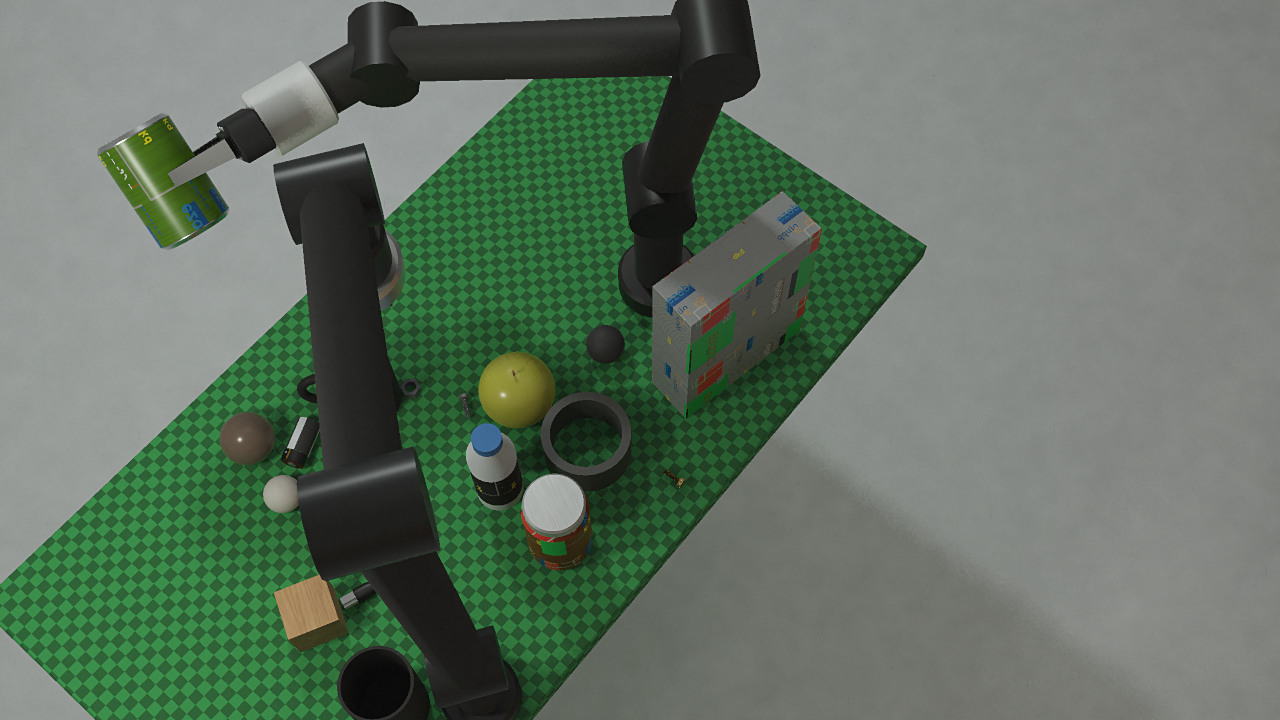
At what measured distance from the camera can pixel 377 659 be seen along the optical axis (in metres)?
1.308

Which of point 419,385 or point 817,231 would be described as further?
point 419,385

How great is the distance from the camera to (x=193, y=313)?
92.70 inches

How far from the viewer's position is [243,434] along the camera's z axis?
142.3cm

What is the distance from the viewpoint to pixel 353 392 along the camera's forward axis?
79.6 cm

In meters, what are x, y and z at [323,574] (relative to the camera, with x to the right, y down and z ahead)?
(-0.171, 0.116, 0.738)

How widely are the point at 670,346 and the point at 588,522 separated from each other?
0.638 feet

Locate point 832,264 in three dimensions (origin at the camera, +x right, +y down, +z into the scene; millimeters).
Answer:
(222, -110, 1572)

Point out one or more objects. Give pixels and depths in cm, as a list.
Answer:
- block [311, 613]: 134.4 cm
- can [155, 188]: 124.8 cm

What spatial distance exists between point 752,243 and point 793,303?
139mm

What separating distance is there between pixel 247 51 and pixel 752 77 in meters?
1.696

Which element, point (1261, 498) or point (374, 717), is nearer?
point (374, 717)

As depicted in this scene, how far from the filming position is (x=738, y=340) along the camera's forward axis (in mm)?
1414

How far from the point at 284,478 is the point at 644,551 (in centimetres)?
38.3

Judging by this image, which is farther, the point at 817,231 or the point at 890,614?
the point at 890,614

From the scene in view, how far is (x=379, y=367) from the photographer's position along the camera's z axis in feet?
2.701

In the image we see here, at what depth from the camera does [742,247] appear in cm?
132.8

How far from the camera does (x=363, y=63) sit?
1.288 meters
